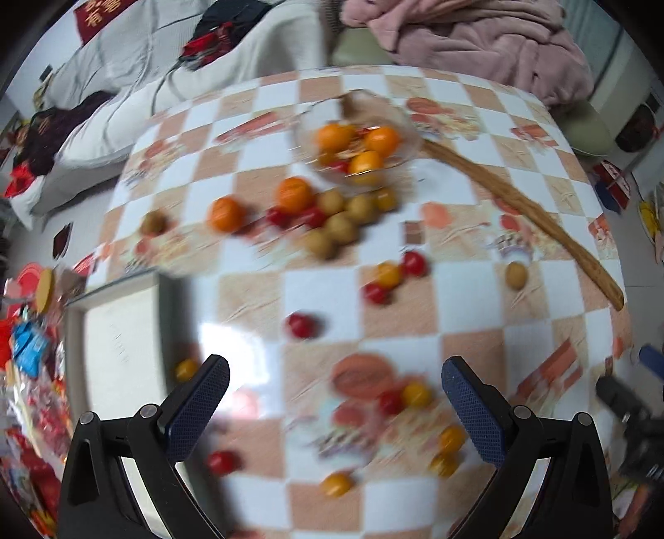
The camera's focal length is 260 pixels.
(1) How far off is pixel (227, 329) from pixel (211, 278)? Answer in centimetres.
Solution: I'd say 5.4 cm.
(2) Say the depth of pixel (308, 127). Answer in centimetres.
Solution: It's 23.5 cm away.
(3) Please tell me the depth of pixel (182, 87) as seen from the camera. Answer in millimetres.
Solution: Pixel (182, 87) sits about 551 mm away.
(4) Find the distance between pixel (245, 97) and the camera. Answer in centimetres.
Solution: 30.9 cm.
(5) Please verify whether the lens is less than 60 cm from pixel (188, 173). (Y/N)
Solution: Y
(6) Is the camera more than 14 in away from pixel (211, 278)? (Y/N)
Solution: N
